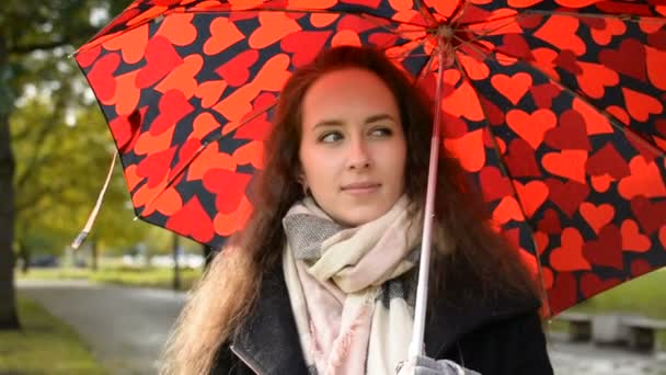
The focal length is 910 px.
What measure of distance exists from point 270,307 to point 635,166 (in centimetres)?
145

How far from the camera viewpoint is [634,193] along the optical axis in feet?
10.6

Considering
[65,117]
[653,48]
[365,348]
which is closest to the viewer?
[365,348]

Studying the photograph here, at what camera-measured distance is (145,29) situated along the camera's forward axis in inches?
124

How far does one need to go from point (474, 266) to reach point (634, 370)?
34.2 feet

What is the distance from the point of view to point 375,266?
2.48 metres

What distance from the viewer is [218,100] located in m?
3.31

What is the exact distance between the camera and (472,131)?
132 inches

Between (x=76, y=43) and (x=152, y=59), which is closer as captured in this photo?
(x=152, y=59)

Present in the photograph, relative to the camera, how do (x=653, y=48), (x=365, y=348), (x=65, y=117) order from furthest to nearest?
(x=65, y=117)
(x=653, y=48)
(x=365, y=348)

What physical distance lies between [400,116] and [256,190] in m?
0.55

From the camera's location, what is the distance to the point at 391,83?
2.82 m

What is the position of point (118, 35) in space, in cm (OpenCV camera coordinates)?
(-74, -53, 316)

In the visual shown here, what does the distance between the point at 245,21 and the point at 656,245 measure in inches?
65.5

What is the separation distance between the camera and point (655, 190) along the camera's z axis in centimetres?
320

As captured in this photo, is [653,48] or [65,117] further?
[65,117]

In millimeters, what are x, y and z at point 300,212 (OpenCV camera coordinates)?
(-95, 72, 2684)

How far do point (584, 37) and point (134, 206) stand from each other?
1705 millimetres

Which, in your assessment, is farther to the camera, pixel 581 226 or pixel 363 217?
pixel 581 226

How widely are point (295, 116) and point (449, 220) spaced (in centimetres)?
59

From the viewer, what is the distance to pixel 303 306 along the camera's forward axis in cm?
255

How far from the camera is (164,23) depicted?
3184mm

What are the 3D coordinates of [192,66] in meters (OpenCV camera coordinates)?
(-0.50, -0.43, 3.25)
